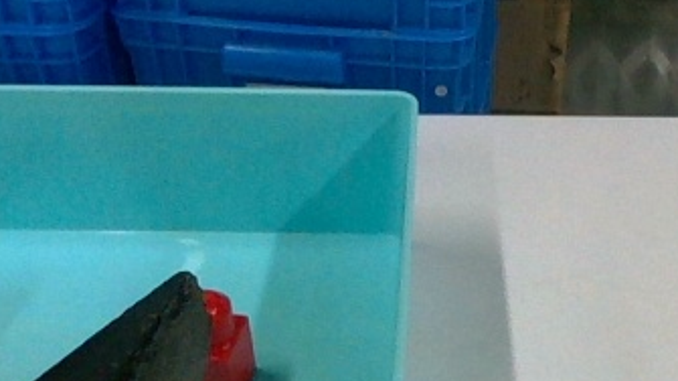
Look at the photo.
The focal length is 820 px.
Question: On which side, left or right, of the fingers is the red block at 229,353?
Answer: left

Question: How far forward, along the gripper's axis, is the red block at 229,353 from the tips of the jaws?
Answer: 19.9 centimeters

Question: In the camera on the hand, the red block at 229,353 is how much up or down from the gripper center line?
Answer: down: 20.7 centimeters

